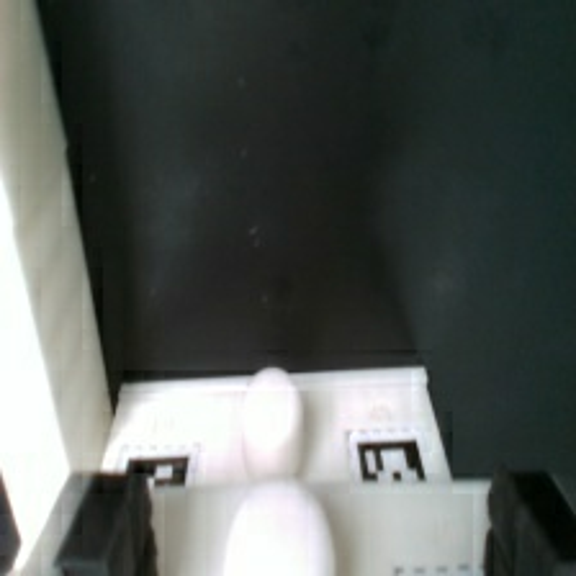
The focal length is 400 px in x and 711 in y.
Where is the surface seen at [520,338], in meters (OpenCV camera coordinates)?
(0.085, 0.011, 0.152)

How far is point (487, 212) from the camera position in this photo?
13.6 centimetres

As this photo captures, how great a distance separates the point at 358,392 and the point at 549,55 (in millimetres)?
84

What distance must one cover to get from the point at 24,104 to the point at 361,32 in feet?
0.299

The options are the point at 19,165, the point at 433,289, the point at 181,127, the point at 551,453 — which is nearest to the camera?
the point at 19,165

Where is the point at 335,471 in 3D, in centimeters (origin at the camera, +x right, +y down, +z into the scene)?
(1.4, 3.4, 13.1)

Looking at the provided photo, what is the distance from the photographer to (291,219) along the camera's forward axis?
0.440ft

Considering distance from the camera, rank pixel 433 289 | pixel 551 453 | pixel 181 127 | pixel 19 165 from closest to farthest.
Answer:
pixel 19 165 → pixel 181 127 → pixel 433 289 → pixel 551 453

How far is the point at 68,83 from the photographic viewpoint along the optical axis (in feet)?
0.389

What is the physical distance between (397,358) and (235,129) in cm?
7.7

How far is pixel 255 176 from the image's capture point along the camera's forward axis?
5.08 inches

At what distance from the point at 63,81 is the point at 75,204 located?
22 millimetres

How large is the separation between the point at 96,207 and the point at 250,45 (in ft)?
0.190

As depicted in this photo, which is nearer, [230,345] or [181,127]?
[181,127]

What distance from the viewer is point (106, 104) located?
0.121m

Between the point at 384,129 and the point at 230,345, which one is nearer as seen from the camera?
the point at 384,129

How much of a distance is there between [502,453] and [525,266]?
0.052m

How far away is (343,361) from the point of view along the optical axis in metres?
0.152

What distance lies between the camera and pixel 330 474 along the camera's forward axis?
131mm

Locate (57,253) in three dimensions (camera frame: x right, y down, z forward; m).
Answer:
(-0.069, -0.005, 0.120)

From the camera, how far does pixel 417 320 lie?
0.148 metres

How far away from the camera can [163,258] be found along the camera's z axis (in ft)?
0.449

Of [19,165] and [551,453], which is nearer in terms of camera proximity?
[19,165]
